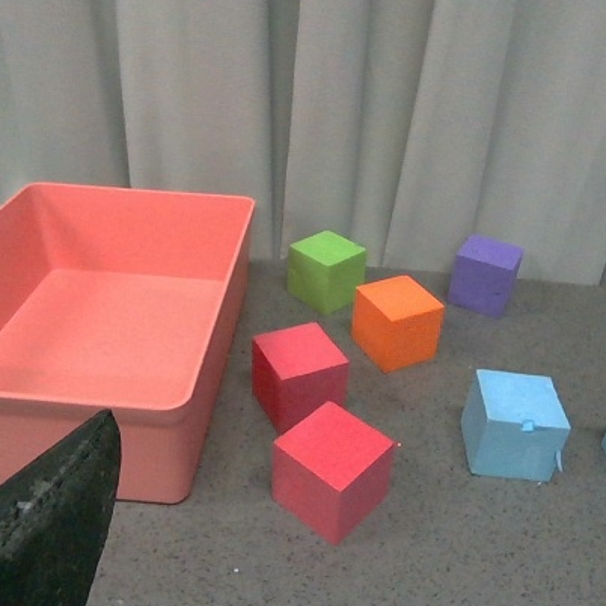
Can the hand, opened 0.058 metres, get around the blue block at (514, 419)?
No
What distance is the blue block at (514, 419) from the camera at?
About 431 millimetres
